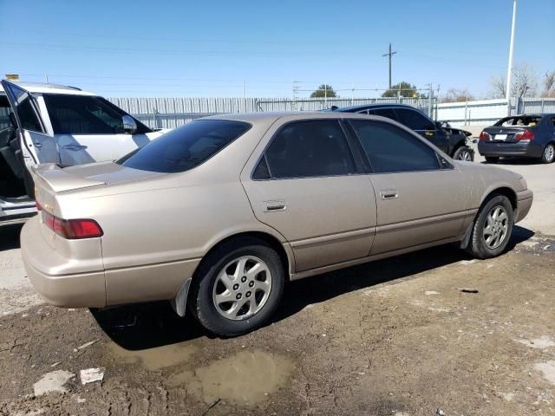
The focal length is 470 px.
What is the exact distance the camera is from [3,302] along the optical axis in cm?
410

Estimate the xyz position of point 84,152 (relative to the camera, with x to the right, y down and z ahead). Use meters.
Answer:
(-2.56, -0.73, 6.19)

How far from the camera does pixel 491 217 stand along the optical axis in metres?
4.82

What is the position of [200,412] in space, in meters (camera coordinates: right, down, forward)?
(-0.42, 1.11, 2.54)

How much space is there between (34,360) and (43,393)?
1.50ft

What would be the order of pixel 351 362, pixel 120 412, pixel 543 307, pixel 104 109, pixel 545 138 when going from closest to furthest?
pixel 120 412
pixel 351 362
pixel 543 307
pixel 104 109
pixel 545 138

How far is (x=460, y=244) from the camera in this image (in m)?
4.76

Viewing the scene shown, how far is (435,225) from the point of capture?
4.29m

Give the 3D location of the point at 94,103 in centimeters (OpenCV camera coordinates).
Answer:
(-259, -148, 660)

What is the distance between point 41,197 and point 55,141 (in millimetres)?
3007

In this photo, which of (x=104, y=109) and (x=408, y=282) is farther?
(x=104, y=109)

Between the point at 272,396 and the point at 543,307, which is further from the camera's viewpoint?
the point at 543,307

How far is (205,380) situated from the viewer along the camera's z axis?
283 centimetres

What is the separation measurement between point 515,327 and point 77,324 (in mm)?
3295

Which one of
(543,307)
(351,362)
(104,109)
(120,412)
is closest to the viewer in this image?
(120,412)

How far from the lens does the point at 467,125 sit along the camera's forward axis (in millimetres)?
28141

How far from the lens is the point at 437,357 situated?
119 inches

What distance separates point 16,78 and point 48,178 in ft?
16.6

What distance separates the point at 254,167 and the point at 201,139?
22.0 inches

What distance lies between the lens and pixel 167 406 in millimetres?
2584

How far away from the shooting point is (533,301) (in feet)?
12.7

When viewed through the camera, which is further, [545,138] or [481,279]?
[545,138]

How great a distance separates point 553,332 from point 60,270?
10.9 feet
